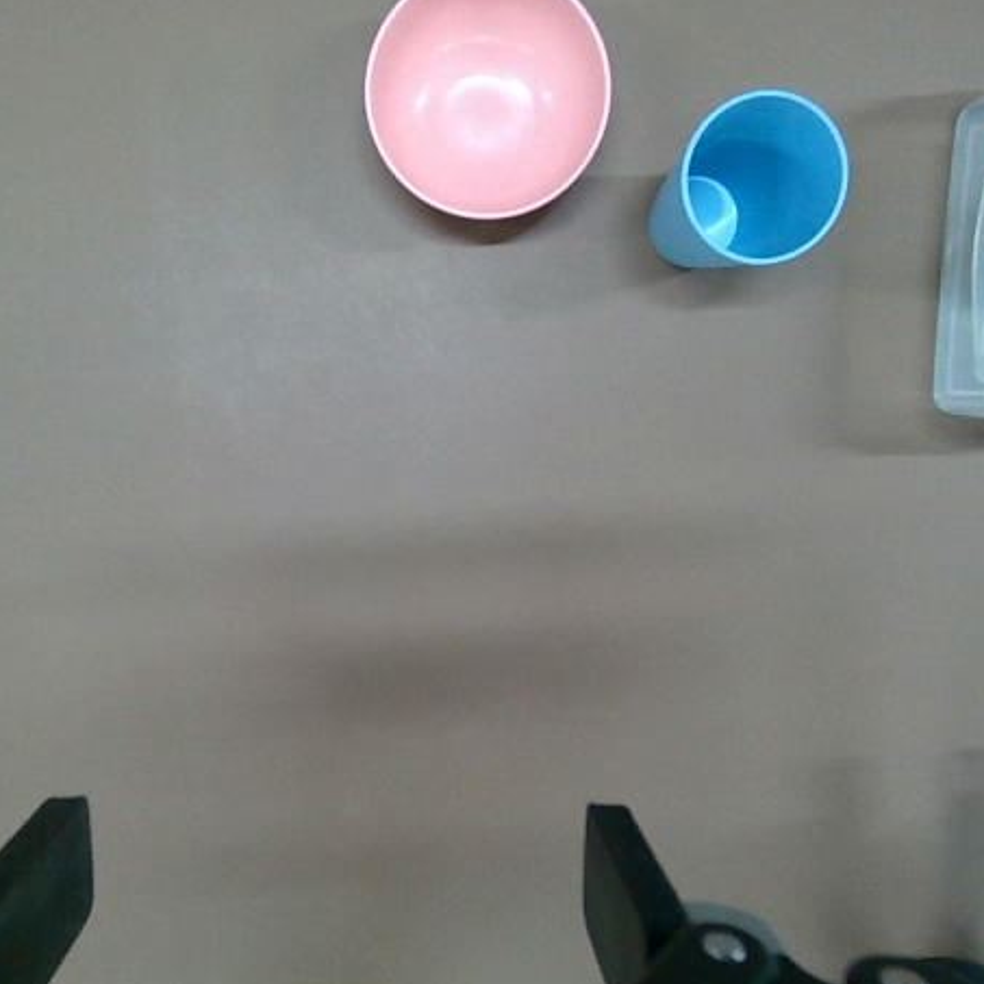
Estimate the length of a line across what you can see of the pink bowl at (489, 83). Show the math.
Actual span ≈ 13.5 cm
Opposite edges: (366, 105), (609, 105)
Span in the image = 609 − 366 = 243 px
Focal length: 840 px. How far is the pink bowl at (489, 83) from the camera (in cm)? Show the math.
Depth = focal length × actual span / span in the image = 840 × 13.5 / 243 = 46.7 cm
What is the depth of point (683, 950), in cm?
10.5
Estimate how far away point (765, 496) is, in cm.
54.4
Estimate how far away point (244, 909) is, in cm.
58.5
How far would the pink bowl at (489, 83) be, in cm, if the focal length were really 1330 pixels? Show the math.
Depth = focal length × actual span / span in the image = 1330 × 13.5 / 243 = 73.9 cm
